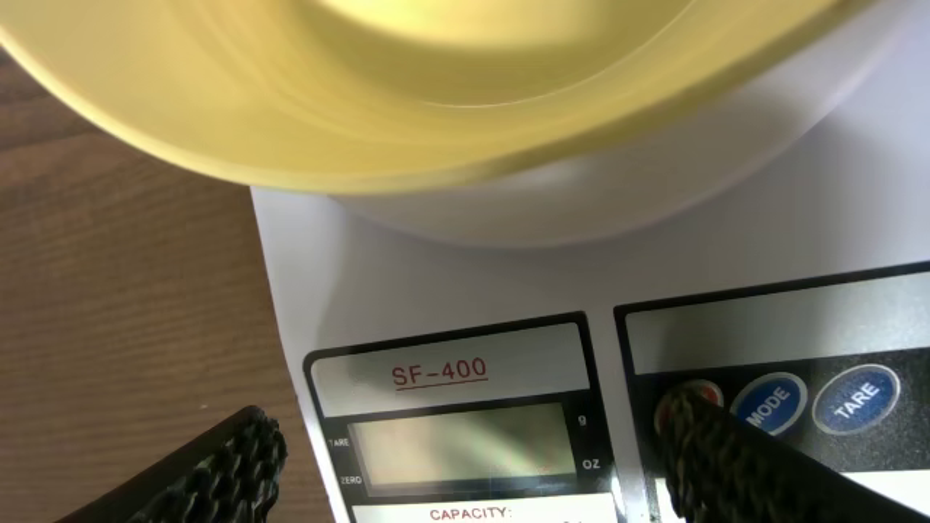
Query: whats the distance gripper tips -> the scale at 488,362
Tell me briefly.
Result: 1.6cm, roughly.
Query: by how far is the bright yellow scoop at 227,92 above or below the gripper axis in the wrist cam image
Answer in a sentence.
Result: That's 6.5cm up, gripper frame.
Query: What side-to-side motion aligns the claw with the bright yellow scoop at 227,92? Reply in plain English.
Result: 3.1cm left to line up with the bright yellow scoop at 227,92.
